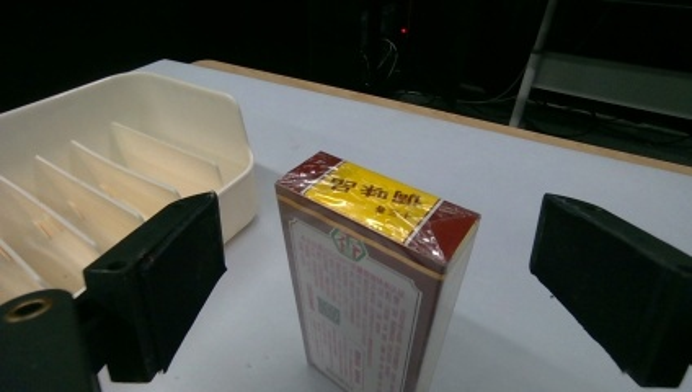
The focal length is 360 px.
Range to the small maroon box at x=371, y=283? A rough figure will do. -> It's 111 millimeters away.
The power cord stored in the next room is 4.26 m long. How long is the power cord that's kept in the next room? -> The power cord in the next room is 4.26 m long.
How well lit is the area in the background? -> Very dark
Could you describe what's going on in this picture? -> Two black gripper fingers reach in from either side, with an upright maroon and white box between them. The box has a yellow panel with Chinese characters on top and small printed text on its front. A cream-colored tray with dividers sits to the left, and the background is dark.
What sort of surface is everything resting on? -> Everything rests on a pale, whitish tabletop.
